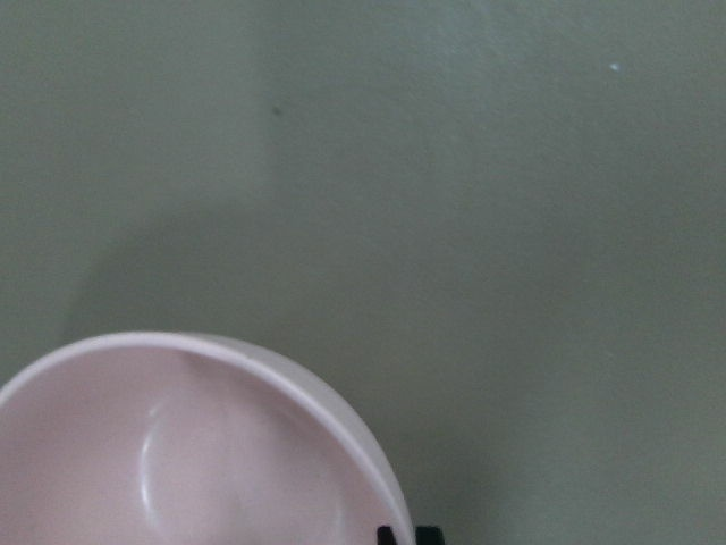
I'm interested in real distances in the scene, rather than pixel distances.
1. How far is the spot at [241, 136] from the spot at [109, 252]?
Around 6.8 centimeters
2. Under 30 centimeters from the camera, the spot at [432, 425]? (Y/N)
Y
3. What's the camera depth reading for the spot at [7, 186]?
Around 20.4 centimeters
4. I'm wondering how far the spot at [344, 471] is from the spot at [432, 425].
Around 3.6 centimeters
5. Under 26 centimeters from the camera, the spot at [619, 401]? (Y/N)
Y
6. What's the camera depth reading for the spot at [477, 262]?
Around 18.8 centimeters
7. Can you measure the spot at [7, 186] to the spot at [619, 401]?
Around 24.4 centimeters
